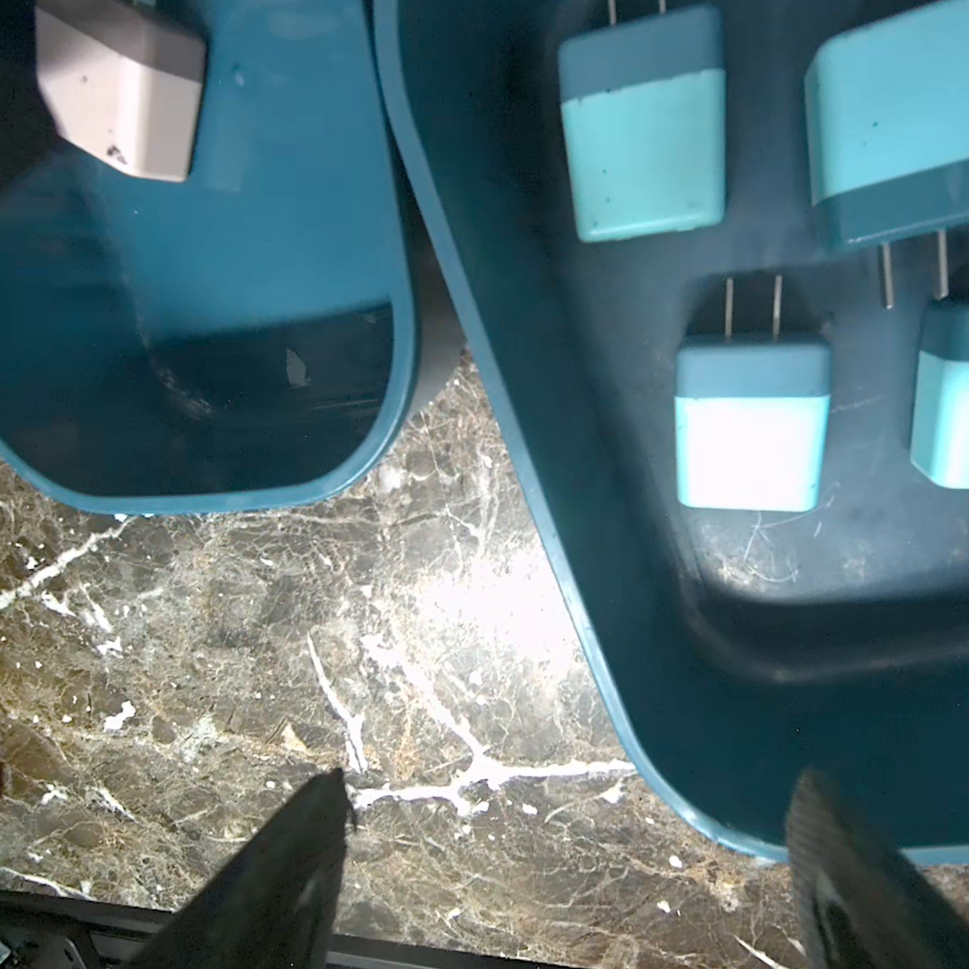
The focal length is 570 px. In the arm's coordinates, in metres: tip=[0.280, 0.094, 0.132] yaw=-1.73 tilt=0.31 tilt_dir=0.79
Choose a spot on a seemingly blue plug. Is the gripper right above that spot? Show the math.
Seemingly blue plug: pixel (752, 382)
Going straight down, the gripper lands at: (621, 613)
Error right in the image ≈ 0.030 m
Error up in the image ≈ 0.053 m
Image right, in the arm's axes = (cos(yaw), sin(yaw)) = (cos(-1.73), sin(-1.73)) = (-0.159, -0.987)
Image up, in the arm's axes = (-sin(yaw), cos(yaw)) = (0.987, -0.159)
Move = error right × image right + error up × image up = 0.030 × (-0.159, -0.987) + 0.053 × (0.987, -0.159) = (0.048, -0.038) m
New position = tip + move = (0.280, 0.094) + (0.048, -0.038) = (0.328, 0.056) m
Length of the move = √(0.048² + (-0.038)²) = 0.061 m
Lined up (within 0.02 m)? 0.061 ≥ 0.02, so no
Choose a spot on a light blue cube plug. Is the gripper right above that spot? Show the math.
Light blue cube plug: pixel (911, 84)
Going straight down, the gripper lands at: (621, 613)
Error right in the image ≈ 0.058 m
Error up in the image ≈ 0.119 m
Image right, in the arm's axes = (cos(yaw), sin(yaw)) = (cos(-1.73), sin(-1.73)) = (-0.159, -0.987)
Image up, in the arm's axes = (-sin(yaw), cos(yaw)) = (0.987, -0.159)
Move = error right × image right + error up × image up = 0.058 × (-0.159, -0.987) + 0.119 × (0.987, -0.159) = (0.108, -0.076) m
New position = tip + move = (0.280, 0.094) + (0.108, -0.076) = (0.388, 0.018) m
Length of the move = √(0.108² + (-0.076)²) = 0.132 m
Lined up (within 0.02 m)? 0.132 ≥ 0.02, so no
